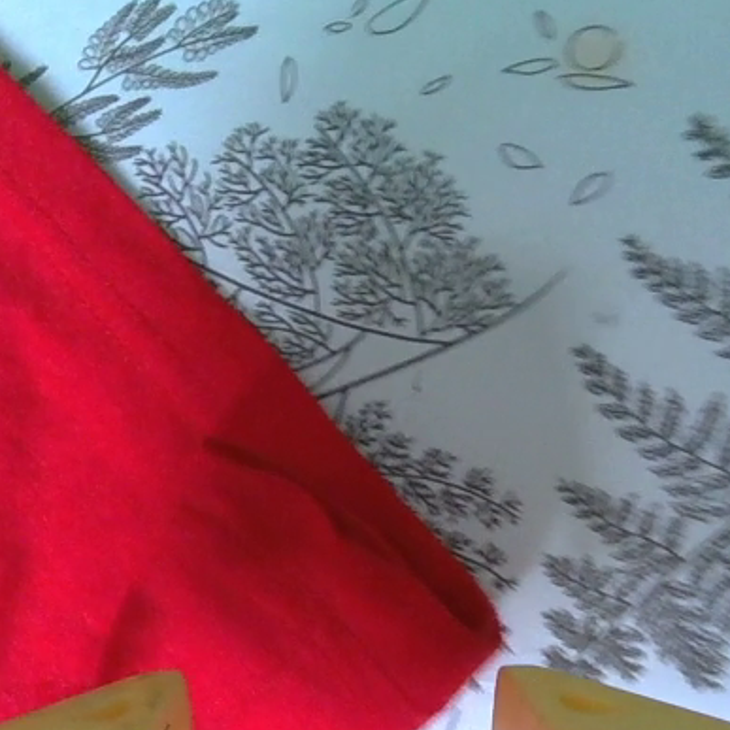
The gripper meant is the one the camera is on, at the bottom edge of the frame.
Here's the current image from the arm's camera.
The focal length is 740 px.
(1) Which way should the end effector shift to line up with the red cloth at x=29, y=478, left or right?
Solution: Left, I think.
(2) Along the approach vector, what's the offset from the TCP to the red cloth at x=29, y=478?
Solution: Roughly 50 mm.
